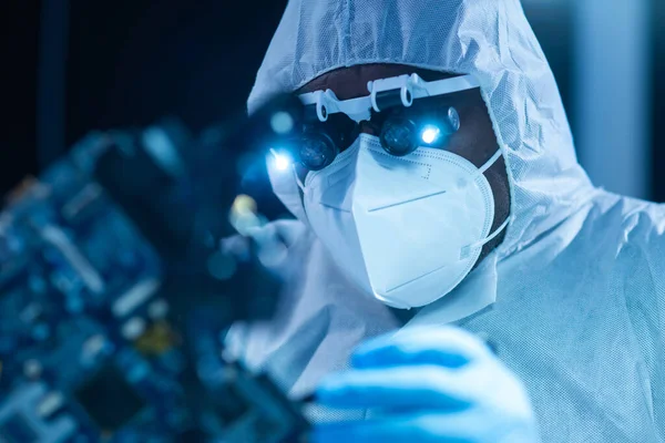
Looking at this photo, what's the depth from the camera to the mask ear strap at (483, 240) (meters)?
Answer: It's about 0.724 meters away.
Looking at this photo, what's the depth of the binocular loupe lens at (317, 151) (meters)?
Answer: It's about 0.714 meters away.
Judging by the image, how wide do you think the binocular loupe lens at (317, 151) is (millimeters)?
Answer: About 28 millimeters across.
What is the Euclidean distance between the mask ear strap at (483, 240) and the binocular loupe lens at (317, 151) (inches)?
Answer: approx 5.6 inches
